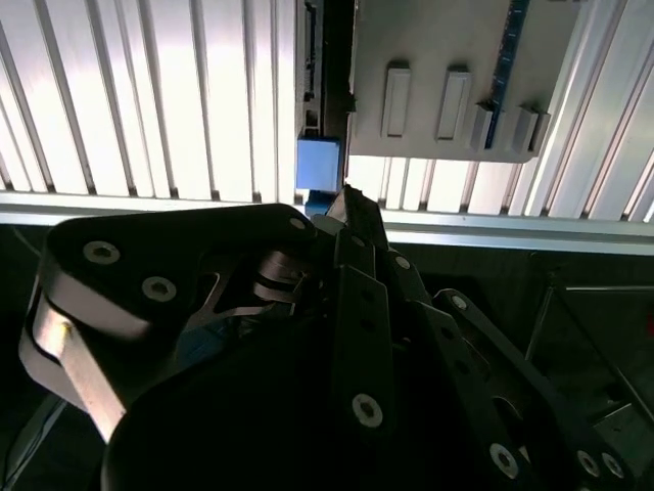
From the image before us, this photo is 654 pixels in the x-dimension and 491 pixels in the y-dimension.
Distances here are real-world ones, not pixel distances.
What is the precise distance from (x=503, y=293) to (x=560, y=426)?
1.436 metres

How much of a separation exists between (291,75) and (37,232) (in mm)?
1443

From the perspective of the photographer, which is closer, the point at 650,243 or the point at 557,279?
the point at 650,243

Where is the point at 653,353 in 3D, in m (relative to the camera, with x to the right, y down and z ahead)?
(1.106, 0.375, 1.351)

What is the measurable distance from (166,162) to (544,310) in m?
1.271

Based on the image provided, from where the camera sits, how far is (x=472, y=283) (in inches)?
54.77

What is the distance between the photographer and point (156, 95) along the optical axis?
1.115 feet

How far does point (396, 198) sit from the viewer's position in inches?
15.11

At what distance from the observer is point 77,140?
0.364 metres

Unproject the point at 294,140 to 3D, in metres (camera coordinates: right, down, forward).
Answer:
(-0.027, -0.089, 0.356)

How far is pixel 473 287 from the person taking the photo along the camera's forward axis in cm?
138.2

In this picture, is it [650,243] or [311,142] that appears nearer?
[311,142]

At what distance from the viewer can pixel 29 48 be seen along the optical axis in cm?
32.2

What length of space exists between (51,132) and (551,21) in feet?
1.382

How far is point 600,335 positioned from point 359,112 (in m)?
1.345

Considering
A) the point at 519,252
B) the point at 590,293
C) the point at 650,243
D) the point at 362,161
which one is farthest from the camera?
the point at 519,252

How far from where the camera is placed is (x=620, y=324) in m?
1.272

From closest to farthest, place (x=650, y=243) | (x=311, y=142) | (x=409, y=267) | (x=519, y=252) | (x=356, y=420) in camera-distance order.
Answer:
(x=356, y=420) < (x=409, y=267) < (x=311, y=142) < (x=650, y=243) < (x=519, y=252)

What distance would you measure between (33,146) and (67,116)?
5.0 centimetres

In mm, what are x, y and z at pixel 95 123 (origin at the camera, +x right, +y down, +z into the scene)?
(-202, -105, 353)

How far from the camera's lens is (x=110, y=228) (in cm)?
8.4

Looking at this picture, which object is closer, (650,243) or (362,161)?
(362,161)

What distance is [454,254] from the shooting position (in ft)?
4.409
